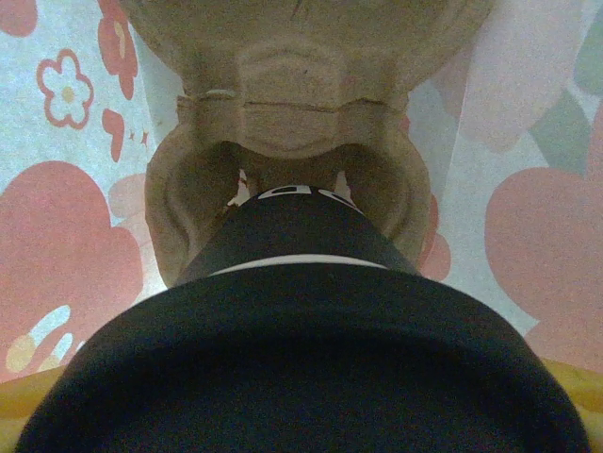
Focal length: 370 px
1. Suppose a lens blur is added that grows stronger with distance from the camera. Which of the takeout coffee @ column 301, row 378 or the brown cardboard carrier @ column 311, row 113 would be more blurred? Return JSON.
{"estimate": "the brown cardboard carrier"}
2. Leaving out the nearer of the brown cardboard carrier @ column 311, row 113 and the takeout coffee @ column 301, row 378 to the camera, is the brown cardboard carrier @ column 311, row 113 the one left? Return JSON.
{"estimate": "yes"}
